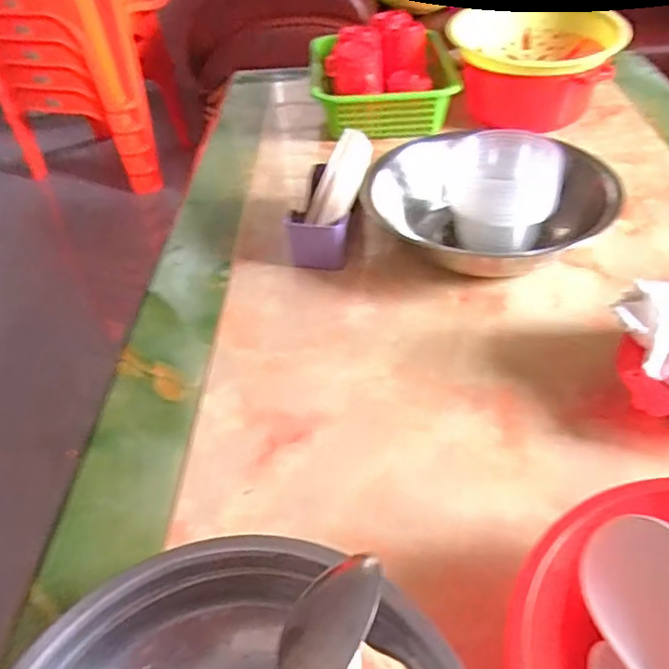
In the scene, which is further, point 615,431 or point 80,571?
point 615,431

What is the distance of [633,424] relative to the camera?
52.1 centimetres

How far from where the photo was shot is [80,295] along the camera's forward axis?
2.296 m

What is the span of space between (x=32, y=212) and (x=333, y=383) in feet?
6.222

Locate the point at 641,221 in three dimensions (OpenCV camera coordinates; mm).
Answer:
(366, -135, 747)

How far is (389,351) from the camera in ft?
2.021

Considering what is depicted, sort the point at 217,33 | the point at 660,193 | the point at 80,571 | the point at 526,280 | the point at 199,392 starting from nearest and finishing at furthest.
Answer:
the point at 80,571 < the point at 199,392 < the point at 526,280 < the point at 660,193 < the point at 217,33

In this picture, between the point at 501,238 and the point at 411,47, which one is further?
the point at 411,47

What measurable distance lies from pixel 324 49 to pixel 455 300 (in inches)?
23.61

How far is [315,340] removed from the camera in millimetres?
635

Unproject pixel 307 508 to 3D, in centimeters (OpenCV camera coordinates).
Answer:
(-2.1, 13.7, 49.4)

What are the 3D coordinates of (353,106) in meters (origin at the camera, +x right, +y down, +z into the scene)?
(0.029, -0.341, 0.937)

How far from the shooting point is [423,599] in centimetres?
43.4

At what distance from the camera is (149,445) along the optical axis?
0.545 m

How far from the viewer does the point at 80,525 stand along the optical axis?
485mm

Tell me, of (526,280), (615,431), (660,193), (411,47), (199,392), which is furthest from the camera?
(411,47)

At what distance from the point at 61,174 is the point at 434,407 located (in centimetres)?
193.4

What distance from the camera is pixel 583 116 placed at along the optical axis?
0.982m

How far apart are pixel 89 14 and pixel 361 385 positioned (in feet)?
4.757

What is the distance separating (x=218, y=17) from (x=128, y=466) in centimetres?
143.6

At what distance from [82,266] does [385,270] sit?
6.033 feet

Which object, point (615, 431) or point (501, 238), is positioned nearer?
point (615, 431)

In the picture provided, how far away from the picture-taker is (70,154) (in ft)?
6.843
